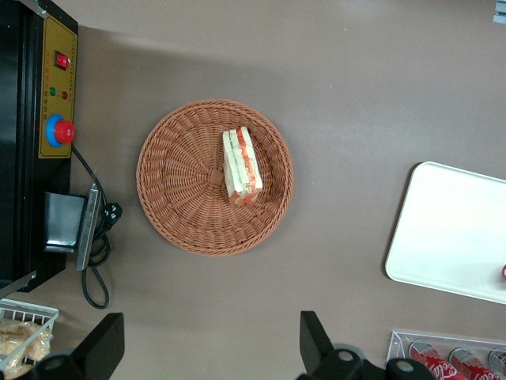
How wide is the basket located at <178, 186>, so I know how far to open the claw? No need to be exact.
Just about 29 centimetres.
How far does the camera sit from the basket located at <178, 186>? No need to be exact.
It's about 61 centimetres away.
